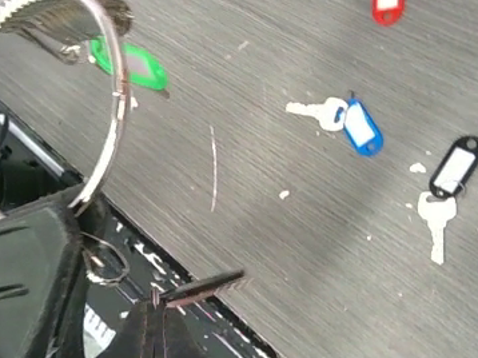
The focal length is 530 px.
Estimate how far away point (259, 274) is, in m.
0.47
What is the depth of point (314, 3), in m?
0.42
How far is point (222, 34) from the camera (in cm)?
47.3
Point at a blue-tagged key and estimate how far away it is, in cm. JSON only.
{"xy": [361, 128], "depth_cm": 40.8}
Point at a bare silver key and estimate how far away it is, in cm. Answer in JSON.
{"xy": [438, 213], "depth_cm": 38.2}
